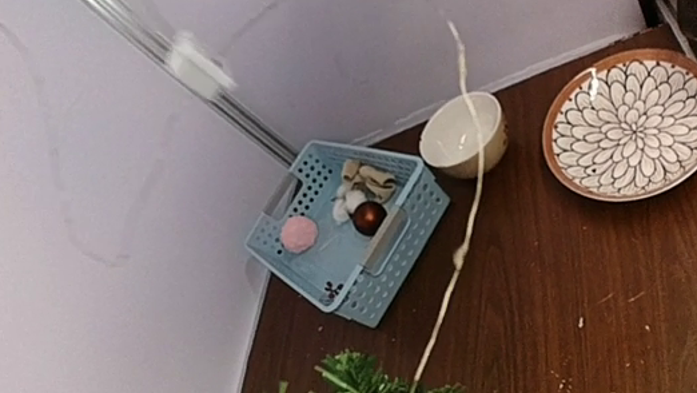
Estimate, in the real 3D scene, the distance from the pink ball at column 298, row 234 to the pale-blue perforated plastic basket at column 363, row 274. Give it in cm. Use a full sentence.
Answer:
The pink ball at column 298, row 234 and the pale-blue perforated plastic basket at column 363, row 274 are 23.5cm apart.
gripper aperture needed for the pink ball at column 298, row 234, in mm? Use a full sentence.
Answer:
A grasp on the pink ball at column 298, row 234 requires a jaw opening of about 58mm.
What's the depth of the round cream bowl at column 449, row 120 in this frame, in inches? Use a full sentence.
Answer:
Measured from the camera, the round cream bowl at column 449, row 120 is 23.3in away.
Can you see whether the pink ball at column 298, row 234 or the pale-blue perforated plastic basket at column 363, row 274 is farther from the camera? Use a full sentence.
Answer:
Given the pink ball at column 298, row 234 and the pale-blue perforated plastic basket at column 363, row 274, the farther one from the lens is the pink ball.
